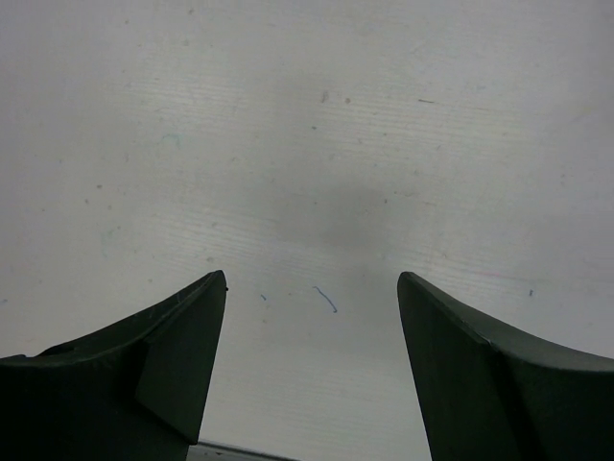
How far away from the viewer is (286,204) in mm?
254

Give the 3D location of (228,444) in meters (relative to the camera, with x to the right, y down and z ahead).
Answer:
(-0.068, 0.164, 0.295)

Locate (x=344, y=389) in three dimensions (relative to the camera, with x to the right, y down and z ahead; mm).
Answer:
(22, 111, 275)

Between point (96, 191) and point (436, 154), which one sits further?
point (96, 191)

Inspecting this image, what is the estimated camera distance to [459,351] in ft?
0.291

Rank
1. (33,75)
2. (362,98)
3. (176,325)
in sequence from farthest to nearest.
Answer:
(33,75) → (362,98) → (176,325)

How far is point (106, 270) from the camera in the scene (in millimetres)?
278

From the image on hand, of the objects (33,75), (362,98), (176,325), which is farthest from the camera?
(33,75)

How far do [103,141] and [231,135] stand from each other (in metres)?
0.093

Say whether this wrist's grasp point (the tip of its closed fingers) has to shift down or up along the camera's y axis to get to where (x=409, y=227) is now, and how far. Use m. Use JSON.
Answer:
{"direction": "up", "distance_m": 0.024}

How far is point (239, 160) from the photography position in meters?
0.252

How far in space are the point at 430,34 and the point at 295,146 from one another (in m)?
0.106

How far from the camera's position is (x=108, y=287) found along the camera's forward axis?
0.281 metres

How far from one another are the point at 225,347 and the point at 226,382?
0.029m

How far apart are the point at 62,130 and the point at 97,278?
0.355 feet

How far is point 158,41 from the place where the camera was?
0.243m

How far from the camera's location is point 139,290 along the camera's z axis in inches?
10.96

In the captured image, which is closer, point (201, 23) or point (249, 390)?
point (201, 23)

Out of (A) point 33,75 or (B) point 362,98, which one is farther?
(A) point 33,75

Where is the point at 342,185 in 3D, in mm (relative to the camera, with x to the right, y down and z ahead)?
(18, -33, 247)

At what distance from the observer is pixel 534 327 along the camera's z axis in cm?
25.1

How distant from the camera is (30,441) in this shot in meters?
0.053

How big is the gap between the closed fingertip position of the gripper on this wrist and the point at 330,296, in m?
0.116

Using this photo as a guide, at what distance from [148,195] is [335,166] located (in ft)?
0.435

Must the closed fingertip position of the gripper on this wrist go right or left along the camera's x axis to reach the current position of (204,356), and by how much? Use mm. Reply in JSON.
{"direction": "left", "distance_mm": 34}

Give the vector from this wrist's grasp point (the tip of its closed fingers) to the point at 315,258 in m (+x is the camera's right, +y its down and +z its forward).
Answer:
(0.002, -0.003, 0.109)

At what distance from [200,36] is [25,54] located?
126 mm
